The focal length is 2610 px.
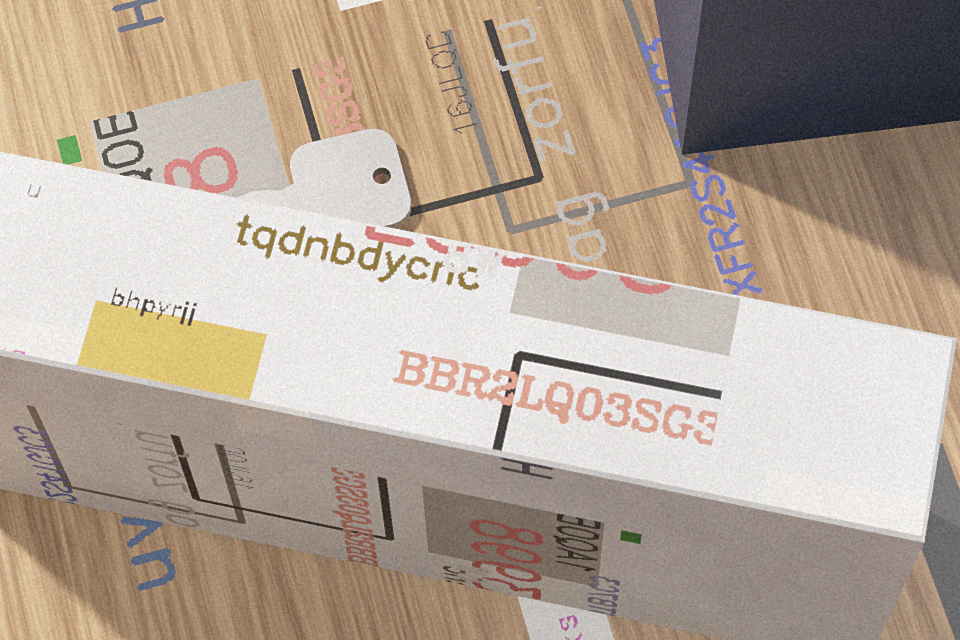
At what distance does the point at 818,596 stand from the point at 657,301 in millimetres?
67

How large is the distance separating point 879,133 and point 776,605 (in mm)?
123

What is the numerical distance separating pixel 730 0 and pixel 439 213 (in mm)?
89

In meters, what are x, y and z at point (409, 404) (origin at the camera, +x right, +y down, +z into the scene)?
(-0.012, 0.015, 0.457)

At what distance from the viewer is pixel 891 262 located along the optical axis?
0.56 m

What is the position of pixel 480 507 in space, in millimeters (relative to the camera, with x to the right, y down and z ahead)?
(0, 35, 481)

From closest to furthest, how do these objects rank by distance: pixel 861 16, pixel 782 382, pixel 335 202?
pixel 782 382 → pixel 861 16 → pixel 335 202

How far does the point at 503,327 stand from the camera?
46.2cm

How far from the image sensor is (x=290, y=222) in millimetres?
471

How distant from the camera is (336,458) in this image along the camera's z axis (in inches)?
18.65

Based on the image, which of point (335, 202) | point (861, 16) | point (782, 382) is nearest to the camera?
point (782, 382)

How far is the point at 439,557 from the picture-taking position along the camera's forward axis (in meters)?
0.52

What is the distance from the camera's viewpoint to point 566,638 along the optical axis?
0.53 meters

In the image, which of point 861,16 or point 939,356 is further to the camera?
point 861,16

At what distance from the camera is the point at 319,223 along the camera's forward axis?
47.1cm

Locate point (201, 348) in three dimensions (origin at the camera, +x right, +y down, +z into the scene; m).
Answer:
(-0.049, 0.005, 0.461)

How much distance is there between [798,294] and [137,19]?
0.16 meters

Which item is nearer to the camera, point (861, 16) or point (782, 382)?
point (782, 382)

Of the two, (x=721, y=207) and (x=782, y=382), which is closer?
(x=782, y=382)

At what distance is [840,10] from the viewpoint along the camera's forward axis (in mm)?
517

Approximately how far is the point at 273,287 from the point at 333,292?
1.1 centimetres

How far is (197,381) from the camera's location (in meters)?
0.46
